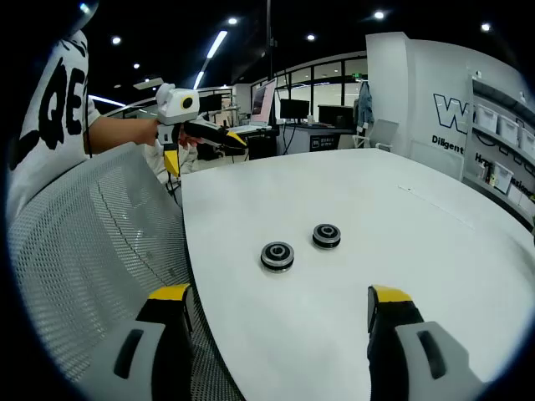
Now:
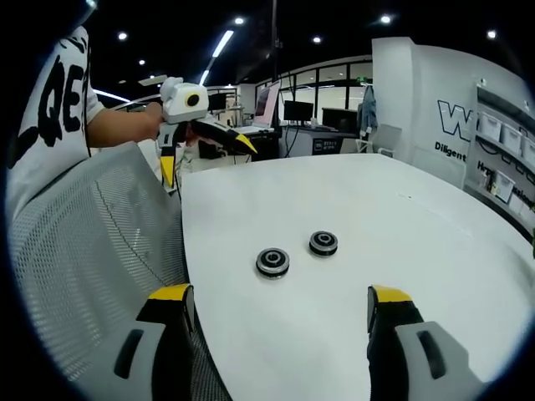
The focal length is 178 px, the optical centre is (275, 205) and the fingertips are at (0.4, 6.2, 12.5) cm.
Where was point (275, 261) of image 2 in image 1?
[280, 255]
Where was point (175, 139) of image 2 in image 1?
[173, 137]
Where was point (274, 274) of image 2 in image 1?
[279, 268]
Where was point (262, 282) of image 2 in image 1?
[267, 276]
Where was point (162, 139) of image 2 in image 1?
[162, 137]
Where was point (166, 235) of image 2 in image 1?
[168, 234]
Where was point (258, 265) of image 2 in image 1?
[263, 258]
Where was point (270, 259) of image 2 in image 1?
[275, 252]
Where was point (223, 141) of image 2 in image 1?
[219, 140]
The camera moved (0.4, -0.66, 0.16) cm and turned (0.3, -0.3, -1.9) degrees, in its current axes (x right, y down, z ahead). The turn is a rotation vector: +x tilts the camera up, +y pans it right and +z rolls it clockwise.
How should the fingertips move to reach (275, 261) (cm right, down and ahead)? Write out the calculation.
Match in image 1: (280, 255)
Lens distortion: small
Corrected for the turn = (280, 255) rotated by (-0.3, 0.3, 1.9) degrees = (279, 256)
Parallax in y = 256 − 261 = -5 px, too small to triangulate
Estimated depth ≈ 21.1 cm
Right of the camera ≈ 0.0 cm
Down from the camera ≈ 6.9 cm
Offset = (right, down, depth) − fingertips = (0.0, 6.9, 21.1) − (0.4, 6.2, 12.5) = (-0.4, 0.7, 8.6) cm
Would closing now pinch that exact spot? no
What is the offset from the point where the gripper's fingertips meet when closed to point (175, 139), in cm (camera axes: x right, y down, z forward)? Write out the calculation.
Match in image 1: (173, 137)
Lens distortion: too large to triangulate
Estimated depth ≈ 24.4 cm
Right of the camera ≈ -16.5 cm
Down from the camera ≈ -11.0 cm
Offset = (right, down, depth) − fingertips = (-16.5, -11.0, 24.4) − (0.4, 6.2, 12.5) = (-16.9, -17.2, 11.9) cm
Would closing now pinch that exact spot? no
